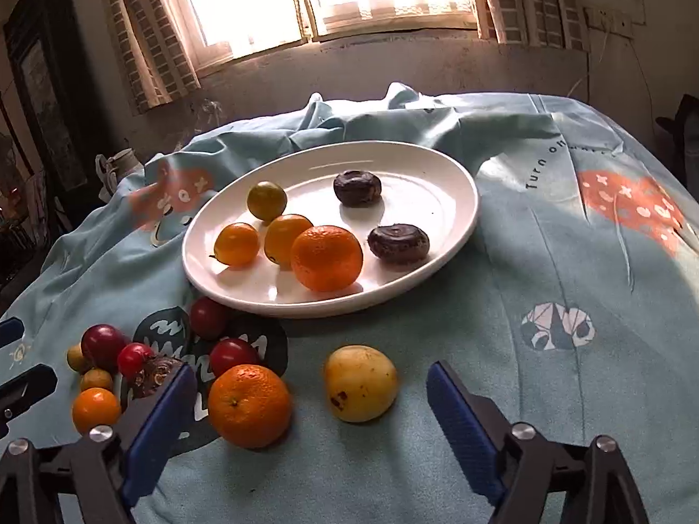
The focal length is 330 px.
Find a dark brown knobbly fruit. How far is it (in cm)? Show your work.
Location: (357, 188)
Opposite edges: (333, 188), (381, 188)
Span in the image = 381 - 333 = 48 px
Actual span ≈ 4.4 cm
Depth = focal length × actual span / span in the image = 330 × 4.4 / 48 = 30.3 cm
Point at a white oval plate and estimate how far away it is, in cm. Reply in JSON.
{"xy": [428, 190], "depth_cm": 28.7}
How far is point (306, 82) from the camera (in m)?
0.986
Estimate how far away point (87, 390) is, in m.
0.179
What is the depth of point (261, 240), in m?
0.295
